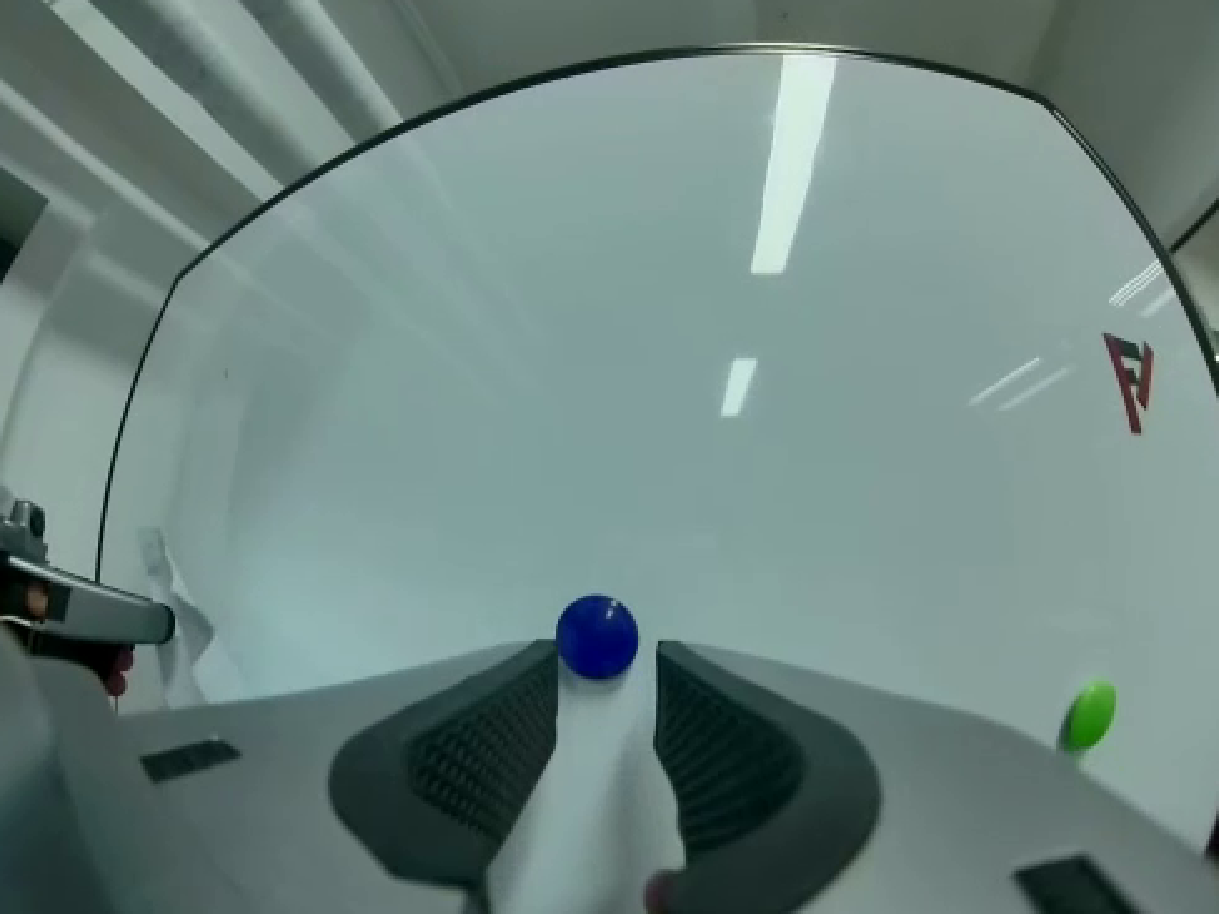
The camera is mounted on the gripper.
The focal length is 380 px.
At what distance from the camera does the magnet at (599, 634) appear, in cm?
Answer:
Its depth is about 12.0 centimeters.
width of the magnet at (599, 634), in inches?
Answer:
I'd say 1.1 inches.
